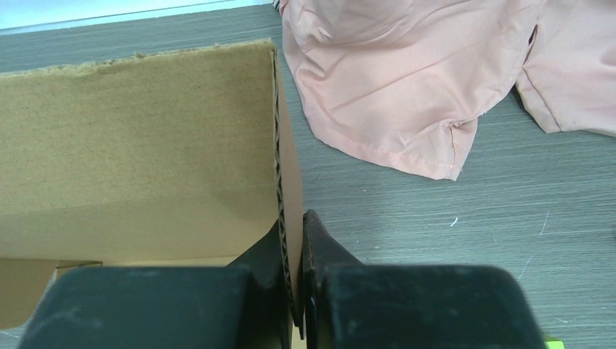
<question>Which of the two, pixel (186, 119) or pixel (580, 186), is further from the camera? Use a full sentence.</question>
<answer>Comparing pixel (186, 119) with pixel (580, 186), the object at greater depth is pixel (580, 186).</answer>
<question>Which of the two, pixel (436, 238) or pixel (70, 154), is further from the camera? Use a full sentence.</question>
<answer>Comparing pixel (436, 238) with pixel (70, 154), the object at greater depth is pixel (436, 238).</answer>
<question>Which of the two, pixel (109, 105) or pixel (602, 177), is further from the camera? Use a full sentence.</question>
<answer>Comparing pixel (109, 105) with pixel (602, 177), the object at greater depth is pixel (602, 177).</answer>
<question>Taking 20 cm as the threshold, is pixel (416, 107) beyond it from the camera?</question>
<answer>yes</answer>
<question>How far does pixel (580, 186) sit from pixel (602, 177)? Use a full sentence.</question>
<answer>Measured in 3D, the distance from pixel (602, 177) to pixel (580, 186) is 2.5 cm.</answer>
